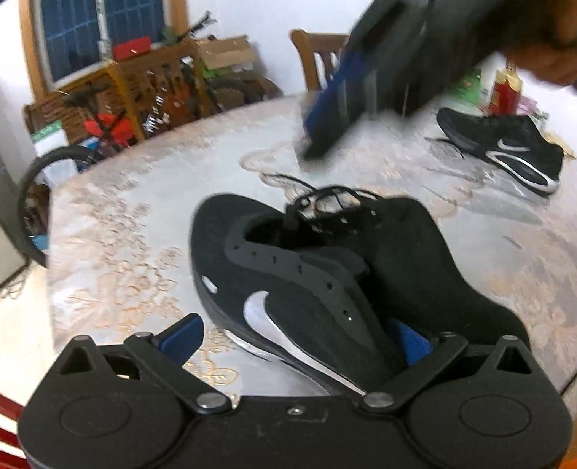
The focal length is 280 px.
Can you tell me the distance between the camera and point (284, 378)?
19.0cm

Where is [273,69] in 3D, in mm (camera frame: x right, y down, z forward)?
(-105, -1071, 1613)

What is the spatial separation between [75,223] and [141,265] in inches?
7.29

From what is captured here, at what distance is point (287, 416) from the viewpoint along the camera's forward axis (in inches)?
2.10

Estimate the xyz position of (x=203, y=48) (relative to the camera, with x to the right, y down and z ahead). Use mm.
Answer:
(-564, -1225, 1514)

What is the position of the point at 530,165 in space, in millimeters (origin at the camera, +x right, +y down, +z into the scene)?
(435, -133, 363)

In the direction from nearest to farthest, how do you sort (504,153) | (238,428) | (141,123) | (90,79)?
(238,428)
(504,153)
(141,123)
(90,79)

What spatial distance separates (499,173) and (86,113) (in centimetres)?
212.6

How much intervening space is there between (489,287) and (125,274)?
0.384 metres

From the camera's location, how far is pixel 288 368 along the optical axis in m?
0.196

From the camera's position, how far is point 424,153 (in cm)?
44.8

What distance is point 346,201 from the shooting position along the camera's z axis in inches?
13.51

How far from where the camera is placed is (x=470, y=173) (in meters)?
0.402

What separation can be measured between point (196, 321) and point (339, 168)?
33.5 cm

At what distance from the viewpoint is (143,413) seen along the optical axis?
49 millimetres

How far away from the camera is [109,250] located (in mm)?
297

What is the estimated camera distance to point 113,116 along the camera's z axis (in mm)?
1474

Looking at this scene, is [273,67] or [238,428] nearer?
[238,428]

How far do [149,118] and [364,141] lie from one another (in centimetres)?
120.6

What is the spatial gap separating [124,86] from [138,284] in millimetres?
900

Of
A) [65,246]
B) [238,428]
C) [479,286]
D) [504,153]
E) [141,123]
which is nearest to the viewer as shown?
[238,428]

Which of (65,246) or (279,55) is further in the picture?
(279,55)

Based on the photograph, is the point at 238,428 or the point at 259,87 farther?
the point at 259,87
